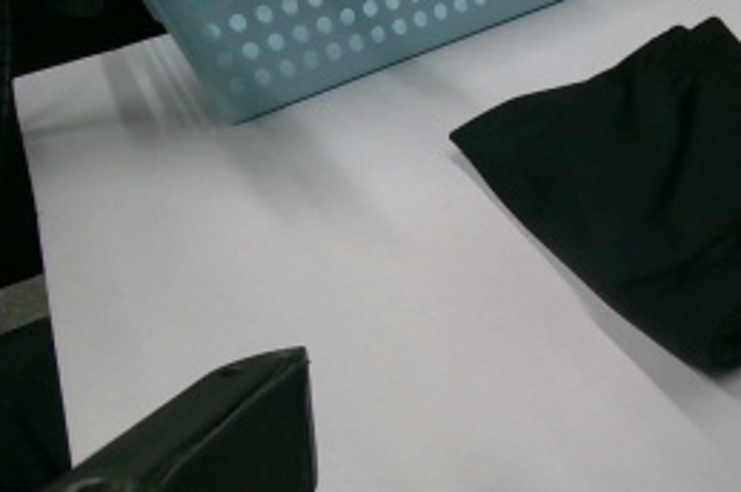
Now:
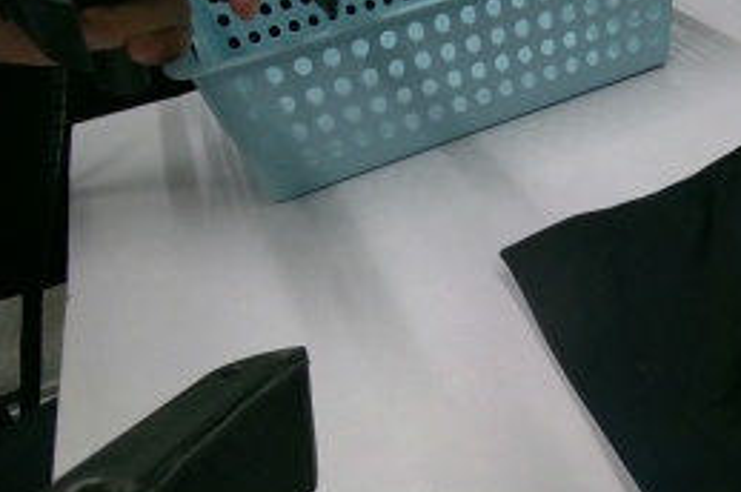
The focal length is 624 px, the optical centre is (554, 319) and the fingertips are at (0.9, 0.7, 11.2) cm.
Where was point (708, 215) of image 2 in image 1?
[628, 89]
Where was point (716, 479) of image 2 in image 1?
[647, 259]
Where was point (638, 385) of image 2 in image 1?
[578, 212]
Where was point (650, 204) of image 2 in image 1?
[579, 86]
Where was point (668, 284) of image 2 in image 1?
[598, 140]
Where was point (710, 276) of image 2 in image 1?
[634, 131]
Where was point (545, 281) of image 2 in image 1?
[491, 151]
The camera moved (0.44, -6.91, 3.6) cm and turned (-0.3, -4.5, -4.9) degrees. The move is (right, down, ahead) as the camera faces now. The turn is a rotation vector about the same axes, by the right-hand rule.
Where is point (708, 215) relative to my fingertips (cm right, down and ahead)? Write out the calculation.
Match in image 1: (628, 89)
Lens distortion: small
Corrected for the turn = (628, 89) rotated by (0.3, 4.5, 4.9) degrees = (698, 91)
Disparity in y = 91 - 215 = -124 px
Pixels from centre = 91 - 319 = -228 px
Depth = (focal length × move down - pixels from centre × move ahead) / disparity = (624 × (-6.91) - (-228) × 3.6) / (-124) = (-4311.84 - (-820.8)) / (-124) = -3491.04 / (-124) = 28.2 cm
Right of the camera = (x - centre x) × depth / focal length = (708 - 554) × 28.2 / 624 = 7.0 cm
Down from the camera = (y - centre y) × depth / focal length = (215 - 319) × 28.2 / 624 = -4.7 cm
From the fingertips = (right, down, depth) - fingertips = (7.0, -4.7, 28.2) - (0.9, 0.7, 11.2) = (6.1, -5.4, 17.0) cm
Would the fingertips close on that exact spot? no
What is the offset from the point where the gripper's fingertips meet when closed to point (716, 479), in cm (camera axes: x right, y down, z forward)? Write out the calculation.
Match in image 1: (647, 259)
Lens distortion: small
Corrected for the turn = (647, 259) rotated by (0.3, 4.5, 4.9) degrees = (703, 265)
Disparity in y = 265 - 479 = -214 px
Pixels from centre = 265 - 319 = -54 px
Depth = (focal length × move down - pixels from centre × move ahead) / disparity = (624 × (-6.91) - (-54) × 3.6) / (-214) = (-4311.84 - (-194.4)) / (-214) = -4117.44 / (-214) = 19.2 cm
Right of the camera = (x - centre x) × depth / focal length = (716 - 554) × 19.2 / 624 = 5.0 cm
Down from the camera = (y - centre y) × depth / focal length = (479 - 319) × 19.2 / 624 = 4.9 cm
From the fingertips = (right, down, depth) - fingertips = (5.0, 4.9, 19.2) - (0.9, 0.7, 11.2) = (4.1, 4.2, 8.0) cm
Would the fingertips close on that exact spot? no
